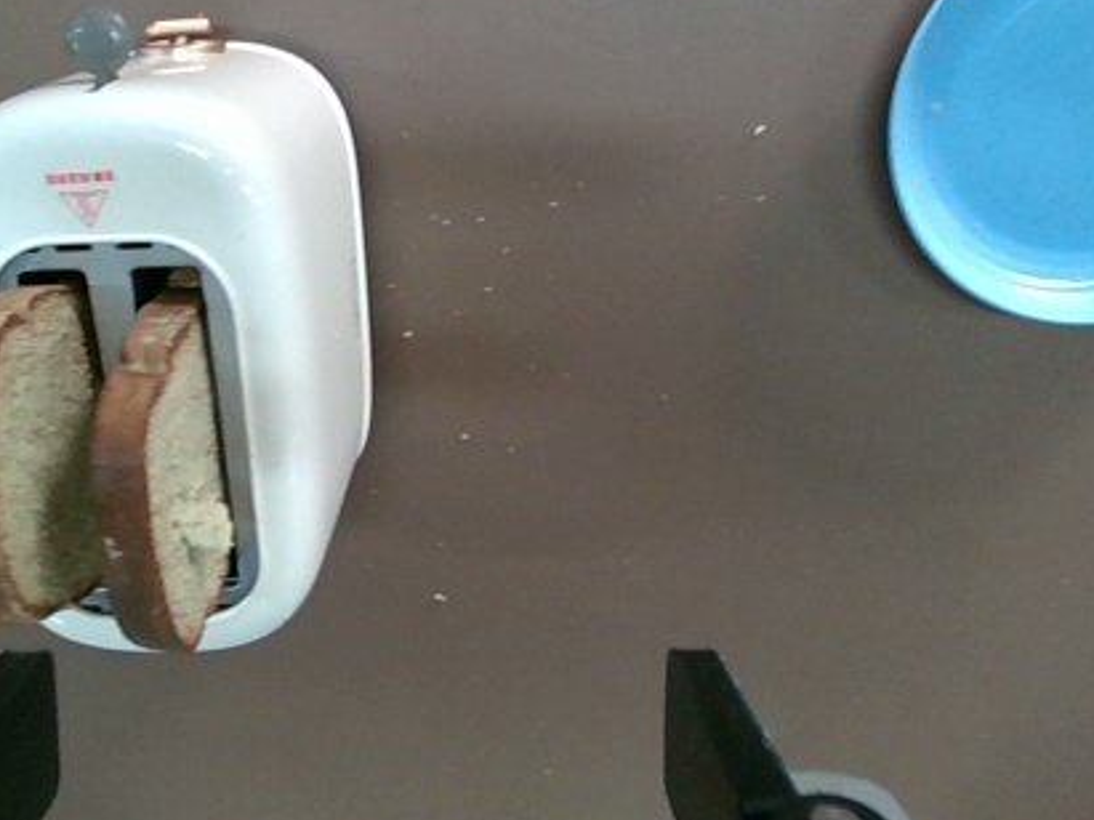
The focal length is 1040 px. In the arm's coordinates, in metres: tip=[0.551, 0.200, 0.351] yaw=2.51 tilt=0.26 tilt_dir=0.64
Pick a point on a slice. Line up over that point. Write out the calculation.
Slice: at (9, 366)
Going straight down, the gripper lands at: (463, 163)
Error right in the picture ≈ -0.127 m
Error up in the picture ≈ -0.011 m
Picture right, in the arm's axes = (cos(yaw), sin(yaw)) = (cos(2.51), sin(2.51)) = (-0.807, 0.590)
Picture up, in the arm's axes = (-sin(yaw), cos(yaw)) = (-0.590, -0.807)
Move = error right × picture right + error up × picture up = -0.127 × (-0.807, 0.590) + (-0.011) × (-0.590, -0.807) = (0.109, -0.066) m
Target = tip + move = (0.551, 0.200) + (0.109, -0.066) = (0.660, 0.134) m
Distance to move = √(0.109² + (-0.066)²) = 0.127 m
Lined up to begin with (within 0.02 m)? 0.127 ≥ 0.02, so no
